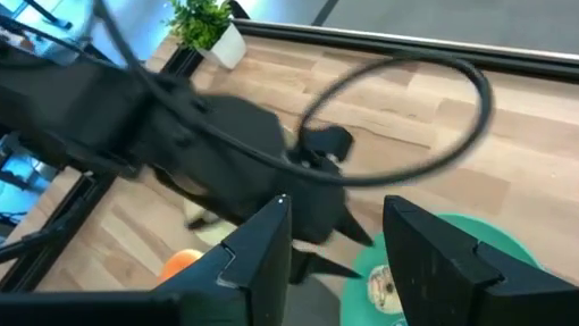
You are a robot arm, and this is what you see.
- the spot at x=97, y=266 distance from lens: 0.62 m.
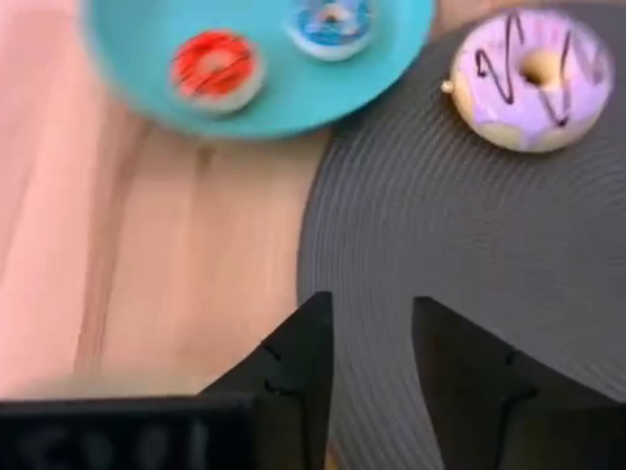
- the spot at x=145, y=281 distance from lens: 0.22 m.
